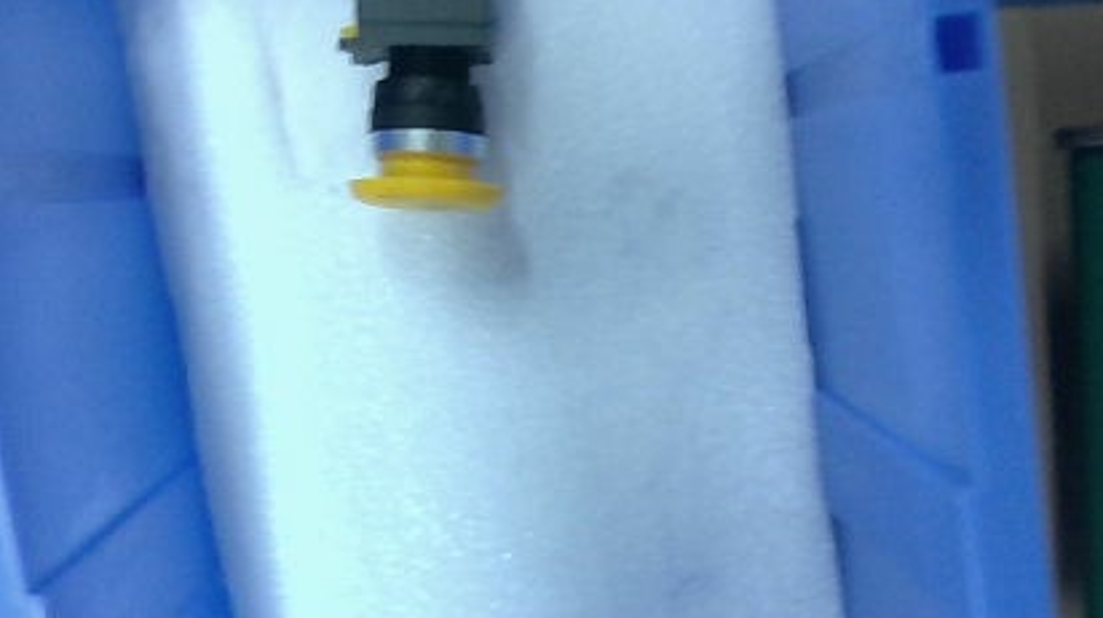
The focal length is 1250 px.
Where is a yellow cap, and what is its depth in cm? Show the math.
Pixel: (418, 180)
Opposite edges: (368, 179), (491, 183)
Size in the image = sqrt((491 - 368)^2 + (183 - 179)^2) = 123 px
Physical size ≈ 3.2 cm
Depth = focal length * physical size / size in the image = 1250 * 3.2 / 123 = 32.5 cm
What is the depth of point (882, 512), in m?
0.30
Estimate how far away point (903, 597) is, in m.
0.29
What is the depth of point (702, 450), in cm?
34.0
